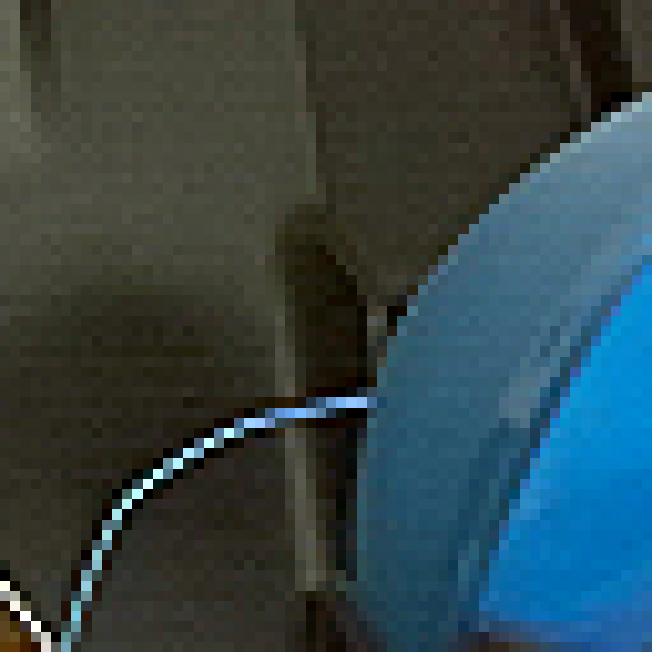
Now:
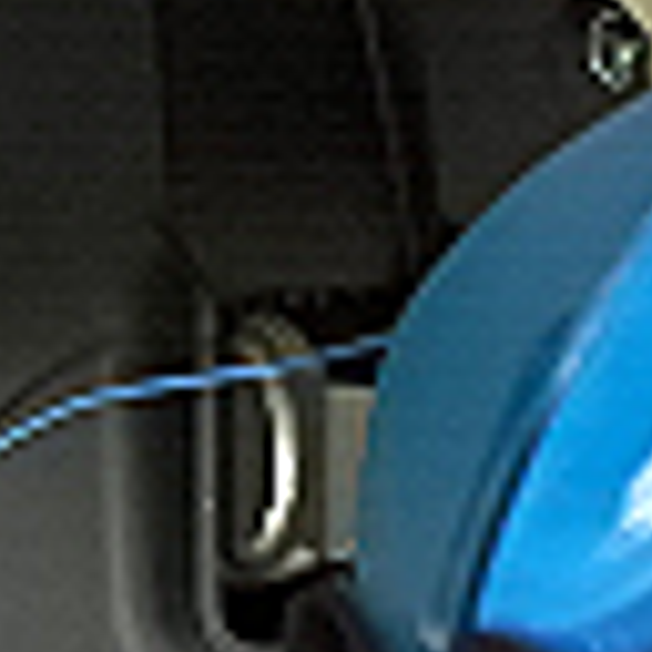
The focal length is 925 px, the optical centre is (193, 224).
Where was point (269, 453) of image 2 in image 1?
hidden
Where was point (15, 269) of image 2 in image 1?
[161, 282]
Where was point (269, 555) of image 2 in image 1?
hidden
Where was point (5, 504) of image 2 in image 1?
[169, 537]
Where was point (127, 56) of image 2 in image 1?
[266, 35]
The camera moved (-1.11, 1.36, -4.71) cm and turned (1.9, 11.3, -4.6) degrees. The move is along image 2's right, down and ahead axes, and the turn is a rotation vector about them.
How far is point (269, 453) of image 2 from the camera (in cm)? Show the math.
Match in image 1: hidden, so can't triangulate
Depth ≈ 41.1 cm
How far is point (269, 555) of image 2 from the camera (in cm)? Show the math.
Match in image 1: hidden, so can't triangulate
Depth ≈ 41.4 cm
